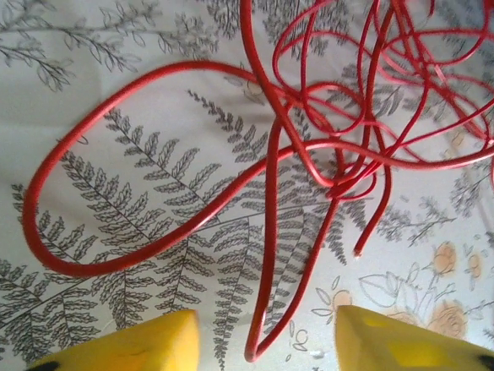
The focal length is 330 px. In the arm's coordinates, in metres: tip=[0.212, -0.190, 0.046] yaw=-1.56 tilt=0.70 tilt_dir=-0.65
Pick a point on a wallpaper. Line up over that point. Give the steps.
Wallpaper: pixel (161, 155)
Where the gripper would land: (226, 302)
Offset right in the image ≈ -0.024 m
Offset up in the image ≈ 0.053 m
Image right, in the arm's axes = (cos(yaw), sin(yaw)) = (cos(-1.56), sin(-1.56)) = (0.011, -1.000)
Image up, in the arm's axes = (-sin(yaw), cos(yaw)) = (1.000, 0.011)
Move = offset right * image right + offset up * image up = -0.024 * (0.011, -1.000) + 0.053 * (1.000, 0.011) = (0.053, 0.025) m
Target = tip + move = (0.212, -0.190) + (0.053, 0.025) = (0.265, -0.165) m
Distance to move = sqrt(0.053^2 + 0.025^2) = 0.059 m
Already lined up (within 0.02 m)? 0.059 >= 0.02, so no
